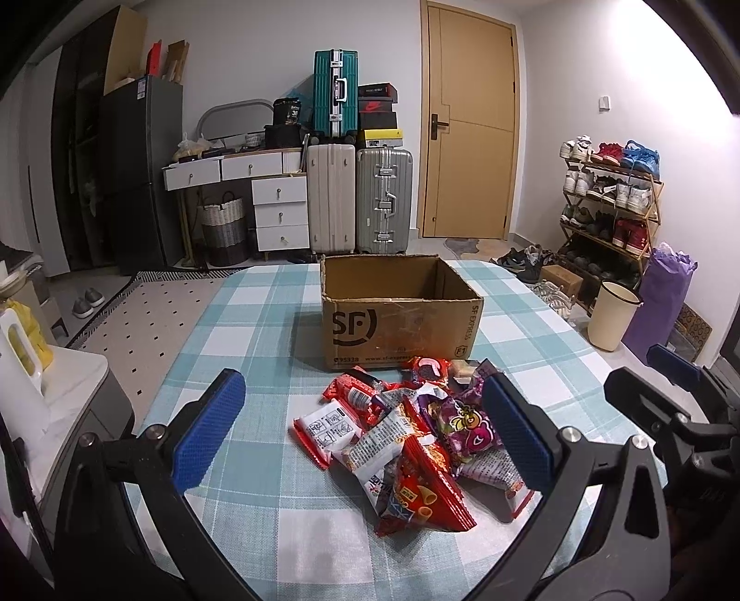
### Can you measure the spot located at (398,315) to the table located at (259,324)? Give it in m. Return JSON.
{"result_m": 0.32}

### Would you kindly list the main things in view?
There are snack packets and a cardboard box on a table, with suitcases, a white desk with drawers, a door, a shoe rack, a bin and a bag behind, and gripper jaws in front.

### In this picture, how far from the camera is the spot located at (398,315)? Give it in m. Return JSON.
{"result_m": 0.41}

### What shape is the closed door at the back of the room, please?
Rectangular

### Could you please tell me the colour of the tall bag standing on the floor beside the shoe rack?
Purple

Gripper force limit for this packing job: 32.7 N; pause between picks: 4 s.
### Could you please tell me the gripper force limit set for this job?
32.7 N

